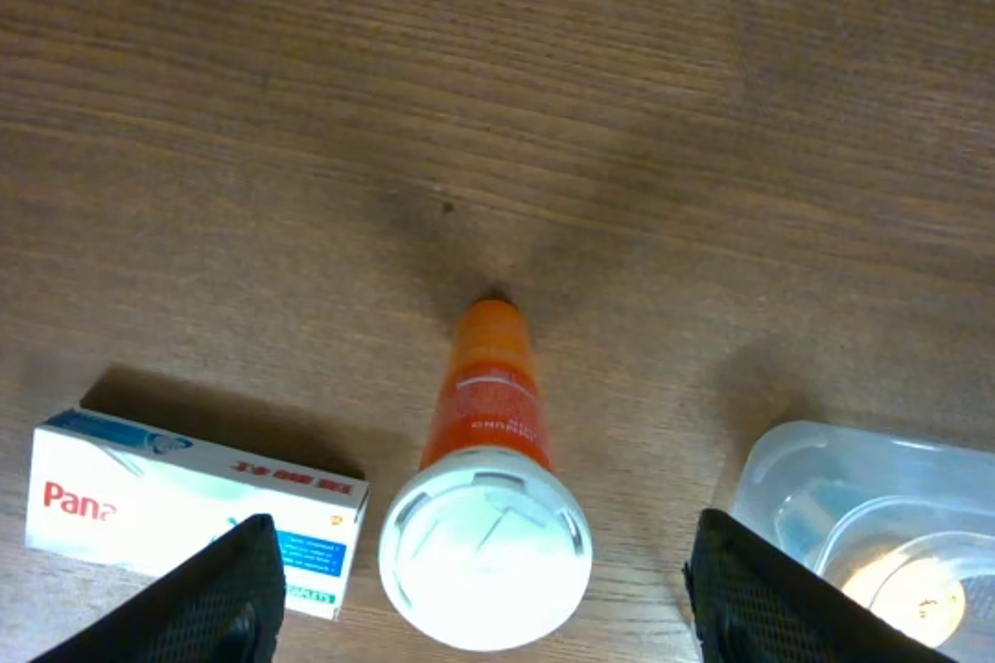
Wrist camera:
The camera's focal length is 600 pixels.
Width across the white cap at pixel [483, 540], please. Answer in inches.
1.3 inches
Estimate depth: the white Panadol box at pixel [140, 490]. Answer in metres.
0.215 metres
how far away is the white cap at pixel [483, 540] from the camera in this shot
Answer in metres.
0.095 metres
